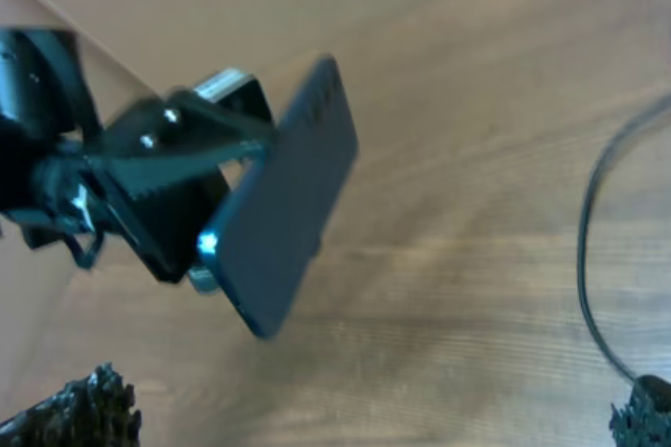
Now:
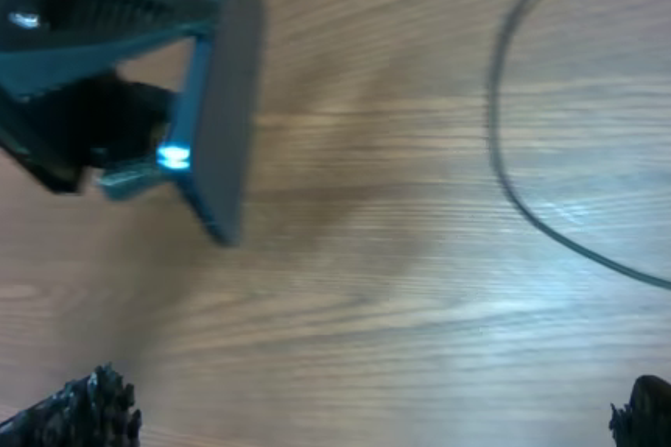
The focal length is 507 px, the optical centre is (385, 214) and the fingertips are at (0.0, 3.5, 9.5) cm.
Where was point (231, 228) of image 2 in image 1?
[272, 317]
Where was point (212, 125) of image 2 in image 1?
[253, 222]
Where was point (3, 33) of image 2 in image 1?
[131, 148]
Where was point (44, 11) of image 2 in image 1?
[162, 135]
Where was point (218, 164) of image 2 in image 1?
[256, 257]
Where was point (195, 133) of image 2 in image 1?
[229, 224]
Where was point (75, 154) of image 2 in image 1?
[179, 251]
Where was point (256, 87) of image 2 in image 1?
[333, 209]
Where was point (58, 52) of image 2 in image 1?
[158, 161]
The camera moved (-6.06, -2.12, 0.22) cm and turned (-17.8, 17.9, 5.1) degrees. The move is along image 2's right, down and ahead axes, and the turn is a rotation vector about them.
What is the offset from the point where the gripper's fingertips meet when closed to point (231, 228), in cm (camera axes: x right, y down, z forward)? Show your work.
Match in image 1: (272, 317)
Lens distortion: small
Without the rotation = (272, 317) rotated by (17.8, -17.9, -5.1) degrees = (94, 178)
Disparity in x = 94 − 231 = -137 px
Pixels from centre = 94 − 385 = -291 px
Depth = (focal length × move right − pixels from centre × move ahead) / disparity = (507 × (-6.06) − (-291) × 0.22) / (-137) = (-3072.42 − (-64.02)) / (-137) = -3008.4 / (-137) = 22.0 cm
Right of the camera = (x − centre x) × depth / focal length = (231 − 385) × 22.0 / 507 = -6.7 cm
Down from the camera = (y − centre y) × depth / focal length = (228 − 214) × 22.0 / 507 = 0.6 cm
From the fingertips = (right, down, depth) − fingertips = (-6.7, 0.6, 22.0) − (0.0, 3.5, 9.5) = (-6.7, -2.9, 12.5) cm
Between the fingers? no
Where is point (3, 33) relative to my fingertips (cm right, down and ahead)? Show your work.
Match in image 1: (131, 148)
Lens distortion: small
Without the rotation = (131, 148) rotated by (17.8, -17.9, -5.1) degrees = (-176, -28)
Disparity in x = -176 − 3 = -179 px
Pixels from centre = -176 − 385 = -561 px
Depth = (focal length × move right − pixels from centre × move ahead) / disparity = (507 × (-6.06) − (-561) × 0.22) / (-179) = (-3072.42 − (-123.42)) / (-179) = -2949 / (-179) = 16.5 cm
Right of the camera ≈ -12.6 cm
Down from the camera ≈ -6.0 cm
From the fingertips = (right, down, depth) − fingertips = (-12.6, -6.0, 16.5) − (0.0, 3.5, 9.5) = (-12.6, -9.5, 7.0) cm
Between the fingers? no
